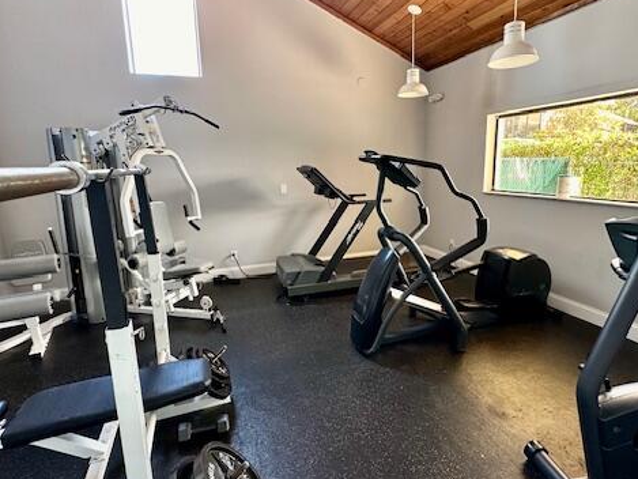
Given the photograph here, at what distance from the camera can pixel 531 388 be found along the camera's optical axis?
2174 millimetres

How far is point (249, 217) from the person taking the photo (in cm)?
442

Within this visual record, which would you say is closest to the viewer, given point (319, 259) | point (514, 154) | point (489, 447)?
point (489, 447)

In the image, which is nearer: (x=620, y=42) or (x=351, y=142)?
(x=620, y=42)

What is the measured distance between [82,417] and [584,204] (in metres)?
3.50

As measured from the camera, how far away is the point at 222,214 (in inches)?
169

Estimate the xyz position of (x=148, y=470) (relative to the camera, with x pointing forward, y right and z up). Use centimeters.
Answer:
(115, -50, -68)

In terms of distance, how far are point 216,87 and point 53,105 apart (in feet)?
5.01

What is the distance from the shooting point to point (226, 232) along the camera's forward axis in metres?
4.37

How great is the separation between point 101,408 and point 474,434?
1.67 meters

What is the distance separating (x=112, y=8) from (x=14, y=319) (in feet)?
9.93

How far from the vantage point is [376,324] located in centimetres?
256

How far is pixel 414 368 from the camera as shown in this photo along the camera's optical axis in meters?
2.44

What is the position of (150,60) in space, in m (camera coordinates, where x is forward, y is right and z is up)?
(3.87, -1.78, 1.91)

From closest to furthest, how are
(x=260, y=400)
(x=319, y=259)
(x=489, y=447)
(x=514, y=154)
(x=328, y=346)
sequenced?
(x=489, y=447)
(x=260, y=400)
(x=328, y=346)
(x=514, y=154)
(x=319, y=259)

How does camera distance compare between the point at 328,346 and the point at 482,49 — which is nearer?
the point at 328,346

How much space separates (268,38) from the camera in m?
4.08

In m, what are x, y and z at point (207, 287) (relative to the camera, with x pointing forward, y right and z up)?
(4.16, -1.23, -0.53)

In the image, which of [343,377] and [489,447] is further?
[343,377]

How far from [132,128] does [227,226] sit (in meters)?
1.75

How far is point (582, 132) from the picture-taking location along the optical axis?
9.66 feet

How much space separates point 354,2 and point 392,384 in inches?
151

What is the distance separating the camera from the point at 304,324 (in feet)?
10.4
